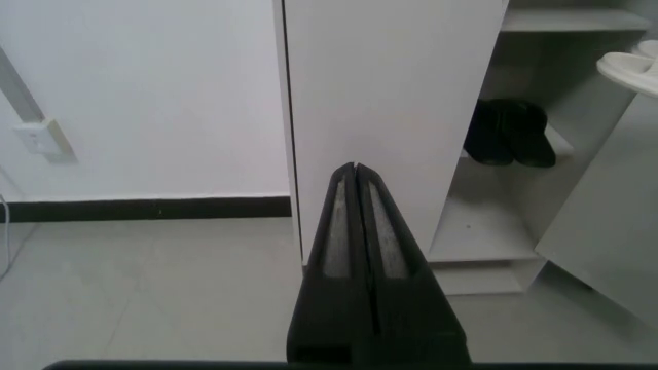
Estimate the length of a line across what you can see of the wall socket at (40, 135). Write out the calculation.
Actual size ~ 8.0 cm
Edge pixels: (38, 122), (43, 153)
Size in pixels = sqrt((43 - 38)**2 + (153 - 122)**2) = 31 px
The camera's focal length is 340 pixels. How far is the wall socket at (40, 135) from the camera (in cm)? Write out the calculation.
Depth = focal length * actual size / size in pixels = 340 * 8.0 / 31 = 87.7 cm
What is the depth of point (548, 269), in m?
0.923
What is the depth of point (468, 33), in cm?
43.6
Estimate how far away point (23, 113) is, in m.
0.788
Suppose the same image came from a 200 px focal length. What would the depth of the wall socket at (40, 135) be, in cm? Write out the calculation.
Depth = focal length * actual size / size in pixels = 200 * 8.0 / 31 = 51.6 cm
